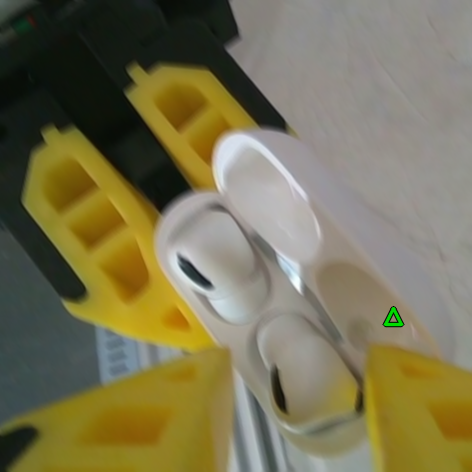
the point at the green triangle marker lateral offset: right by 16 millimetres
